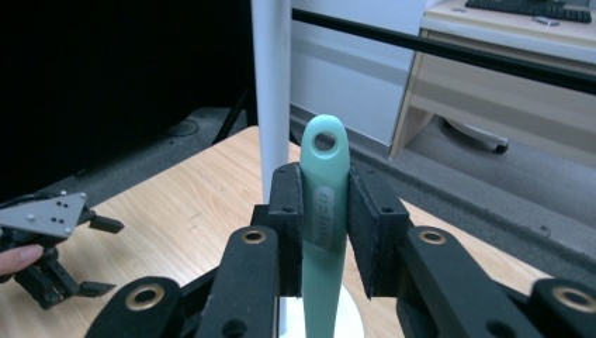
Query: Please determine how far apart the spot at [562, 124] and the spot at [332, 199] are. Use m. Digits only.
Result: 1.41
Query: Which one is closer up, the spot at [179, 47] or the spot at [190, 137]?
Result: spot at [179, 47]
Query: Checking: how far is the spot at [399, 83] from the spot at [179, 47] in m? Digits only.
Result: 1.09
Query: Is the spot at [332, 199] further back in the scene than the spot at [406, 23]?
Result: no
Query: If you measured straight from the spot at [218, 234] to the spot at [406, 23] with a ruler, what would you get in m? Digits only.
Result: 1.21
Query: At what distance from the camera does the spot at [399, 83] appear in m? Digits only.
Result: 1.42
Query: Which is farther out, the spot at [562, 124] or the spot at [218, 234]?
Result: spot at [562, 124]
